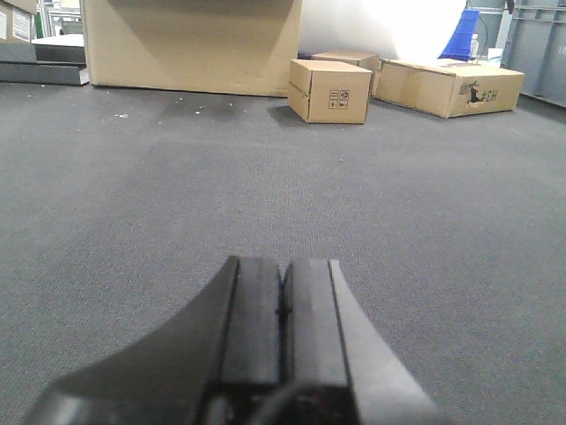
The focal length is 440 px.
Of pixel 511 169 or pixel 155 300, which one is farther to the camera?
pixel 511 169

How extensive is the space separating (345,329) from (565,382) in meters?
0.26

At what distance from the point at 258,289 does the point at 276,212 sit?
361 millimetres

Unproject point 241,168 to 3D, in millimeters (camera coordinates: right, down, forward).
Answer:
(-53, -56, 570)

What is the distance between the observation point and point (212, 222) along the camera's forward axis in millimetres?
432

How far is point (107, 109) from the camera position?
778mm

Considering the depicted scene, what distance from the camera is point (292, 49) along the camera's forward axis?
0.94 metres

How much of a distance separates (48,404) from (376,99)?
1.02 m

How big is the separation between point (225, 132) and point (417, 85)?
0.45m

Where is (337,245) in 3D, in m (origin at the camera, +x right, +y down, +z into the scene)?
(0.050, 0.030, 0.413)

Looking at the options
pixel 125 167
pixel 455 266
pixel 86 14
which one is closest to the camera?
pixel 455 266

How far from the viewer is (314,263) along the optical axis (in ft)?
0.38

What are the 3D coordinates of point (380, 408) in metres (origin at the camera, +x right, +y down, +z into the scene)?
(0.014, 0.029, 0.068)

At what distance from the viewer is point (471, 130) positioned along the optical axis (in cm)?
83.0

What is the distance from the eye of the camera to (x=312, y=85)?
76.1 centimetres

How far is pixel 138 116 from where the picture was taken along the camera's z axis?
0.76 m

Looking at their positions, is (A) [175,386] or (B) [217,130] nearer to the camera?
(A) [175,386]

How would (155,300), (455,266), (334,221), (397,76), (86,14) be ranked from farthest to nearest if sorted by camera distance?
(397,76) > (86,14) > (334,221) > (455,266) > (155,300)

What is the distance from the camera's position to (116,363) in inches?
2.87

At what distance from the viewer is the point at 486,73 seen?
0.93 m

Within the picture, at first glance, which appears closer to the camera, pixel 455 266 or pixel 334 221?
pixel 455 266

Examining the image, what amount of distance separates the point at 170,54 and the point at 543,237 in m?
0.76

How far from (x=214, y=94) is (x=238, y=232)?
590 mm
